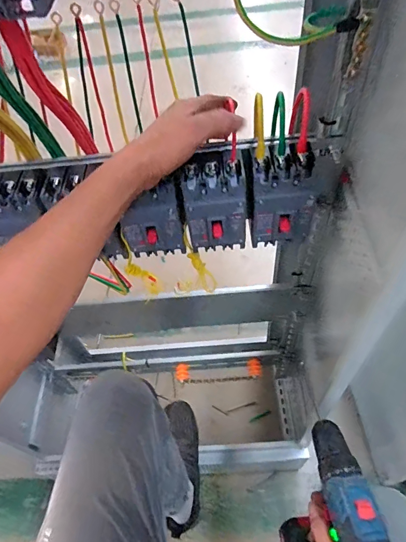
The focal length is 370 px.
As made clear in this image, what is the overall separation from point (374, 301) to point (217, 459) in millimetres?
551

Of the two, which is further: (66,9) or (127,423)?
(127,423)

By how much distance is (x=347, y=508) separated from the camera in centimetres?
39.2

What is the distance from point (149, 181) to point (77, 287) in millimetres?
130

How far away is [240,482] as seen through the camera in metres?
1.072

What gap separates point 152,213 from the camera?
0.461m

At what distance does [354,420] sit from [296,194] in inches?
35.02

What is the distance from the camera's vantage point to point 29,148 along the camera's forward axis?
479mm

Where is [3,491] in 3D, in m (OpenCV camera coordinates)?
(-0.590, 0.651, 1.108)

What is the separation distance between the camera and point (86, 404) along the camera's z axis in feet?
1.710

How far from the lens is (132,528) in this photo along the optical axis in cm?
47.0

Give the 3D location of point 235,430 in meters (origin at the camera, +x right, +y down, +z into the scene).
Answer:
(0.103, 0.499, 1.174)

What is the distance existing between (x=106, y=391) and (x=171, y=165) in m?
0.326

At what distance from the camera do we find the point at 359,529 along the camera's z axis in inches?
14.80

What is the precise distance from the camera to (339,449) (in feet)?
1.462

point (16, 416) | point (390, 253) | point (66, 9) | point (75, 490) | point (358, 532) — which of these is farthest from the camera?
point (16, 416)

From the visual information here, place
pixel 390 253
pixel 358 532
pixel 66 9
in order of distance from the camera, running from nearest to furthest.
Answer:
1. pixel 358 532
2. pixel 66 9
3. pixel 390 253

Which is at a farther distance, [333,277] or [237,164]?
[333,277]

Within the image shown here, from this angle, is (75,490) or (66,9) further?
(75,490)

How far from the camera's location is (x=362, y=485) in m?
0.405

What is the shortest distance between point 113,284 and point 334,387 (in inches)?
28.08

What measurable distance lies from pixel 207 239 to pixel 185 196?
76mm

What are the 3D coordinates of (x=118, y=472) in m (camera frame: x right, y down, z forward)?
(-0.109, 0.261, 0.486)
